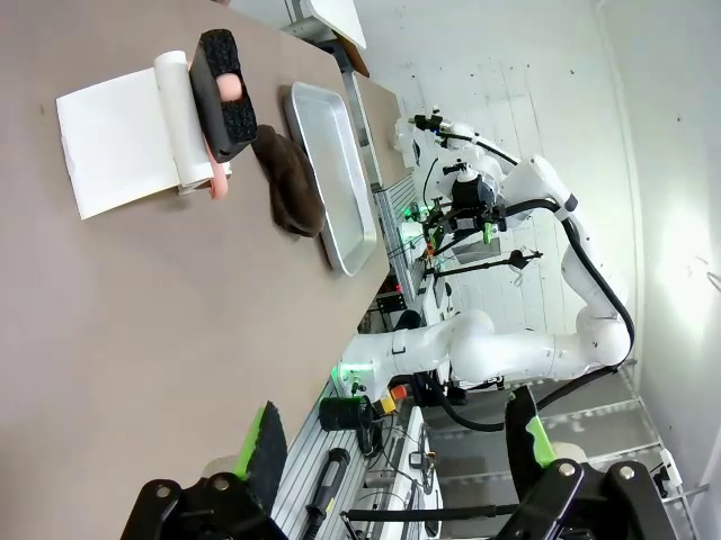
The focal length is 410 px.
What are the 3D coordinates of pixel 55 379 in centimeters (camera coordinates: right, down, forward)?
(-21.0, 7.2, 21.9)

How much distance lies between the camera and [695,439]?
221.3 centimetres

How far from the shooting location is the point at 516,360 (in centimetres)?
87.3

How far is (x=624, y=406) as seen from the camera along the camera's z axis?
3309mm

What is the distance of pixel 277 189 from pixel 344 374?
1.917 feet

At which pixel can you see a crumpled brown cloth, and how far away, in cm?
(287, 180), 57.1 cm

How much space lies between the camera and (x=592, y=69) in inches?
115.02

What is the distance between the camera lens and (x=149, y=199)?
1.109 ft

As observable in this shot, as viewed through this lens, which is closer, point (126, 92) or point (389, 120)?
point (126, 92)

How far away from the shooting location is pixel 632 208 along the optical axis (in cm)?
322.2

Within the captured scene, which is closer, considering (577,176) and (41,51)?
(41,51)

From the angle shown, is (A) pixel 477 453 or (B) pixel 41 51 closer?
(B) pixel 41 51

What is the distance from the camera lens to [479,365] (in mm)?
889

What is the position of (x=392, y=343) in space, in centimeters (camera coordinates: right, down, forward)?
(8.1, 17.2, 102.5)

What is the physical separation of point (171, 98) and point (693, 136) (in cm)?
295.1

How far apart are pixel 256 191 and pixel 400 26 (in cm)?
357.3

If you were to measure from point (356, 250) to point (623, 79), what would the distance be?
3.413 meters

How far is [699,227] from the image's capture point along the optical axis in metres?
2.102
